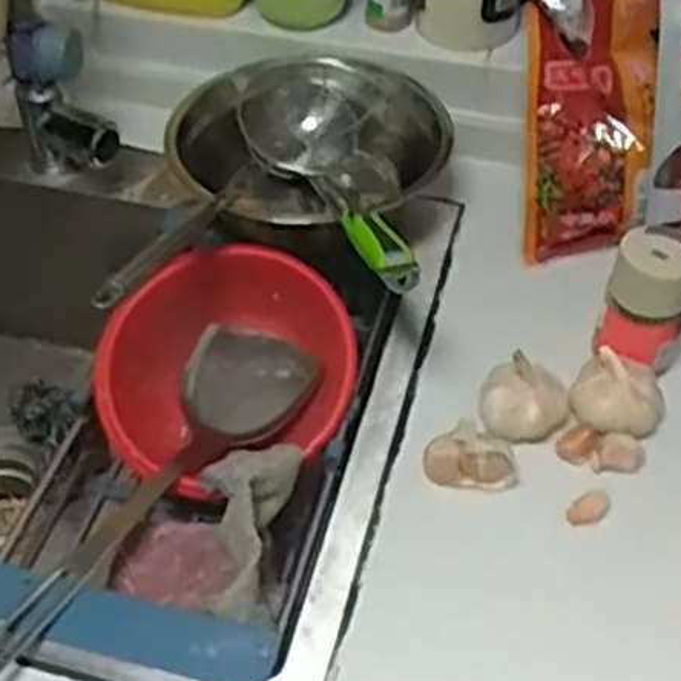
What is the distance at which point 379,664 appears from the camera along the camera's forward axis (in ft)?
1.756

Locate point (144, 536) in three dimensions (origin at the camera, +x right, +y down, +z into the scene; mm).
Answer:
(-126, 126, 643)

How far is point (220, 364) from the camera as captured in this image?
717mm

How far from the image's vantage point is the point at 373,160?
2.601 ft

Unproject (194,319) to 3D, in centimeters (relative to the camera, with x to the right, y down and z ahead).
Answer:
(-11.0, -1.5, 74.5)

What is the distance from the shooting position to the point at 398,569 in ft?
1.884

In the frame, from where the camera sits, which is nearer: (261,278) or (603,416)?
(603,416)

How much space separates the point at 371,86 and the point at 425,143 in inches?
2.64

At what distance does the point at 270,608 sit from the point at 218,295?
0.249m

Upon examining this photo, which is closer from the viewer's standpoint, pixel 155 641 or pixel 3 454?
pixel 155 641

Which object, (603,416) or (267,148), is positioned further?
(267,148)

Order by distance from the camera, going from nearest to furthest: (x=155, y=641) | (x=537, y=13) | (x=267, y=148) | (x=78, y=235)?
(x=155, y=641) → (x=537, y=13) → (x=267, y=148) → (x=78, y=235)

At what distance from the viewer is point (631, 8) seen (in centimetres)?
68.7

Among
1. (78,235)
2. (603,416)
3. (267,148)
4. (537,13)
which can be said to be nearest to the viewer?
(603,416)

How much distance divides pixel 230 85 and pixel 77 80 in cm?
11.9

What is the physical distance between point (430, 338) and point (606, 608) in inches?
8.62

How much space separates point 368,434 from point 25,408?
334 mm

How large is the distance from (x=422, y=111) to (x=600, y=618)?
1.284 feet

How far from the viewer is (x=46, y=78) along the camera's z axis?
2.437 feet

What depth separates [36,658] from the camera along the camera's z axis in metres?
0.536

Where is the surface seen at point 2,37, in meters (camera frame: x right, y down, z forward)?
(-0.264, -0.236, 0.771)

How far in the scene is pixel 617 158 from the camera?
719 mm

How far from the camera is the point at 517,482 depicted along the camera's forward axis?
614mm
